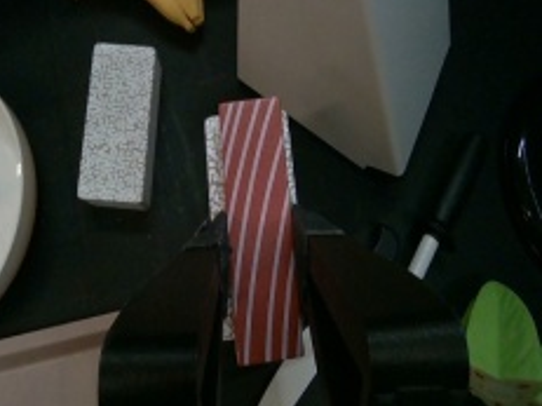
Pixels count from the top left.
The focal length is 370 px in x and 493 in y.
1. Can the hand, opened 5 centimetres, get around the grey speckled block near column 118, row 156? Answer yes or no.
yes
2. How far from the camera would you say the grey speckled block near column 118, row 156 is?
~18.3 centimetres
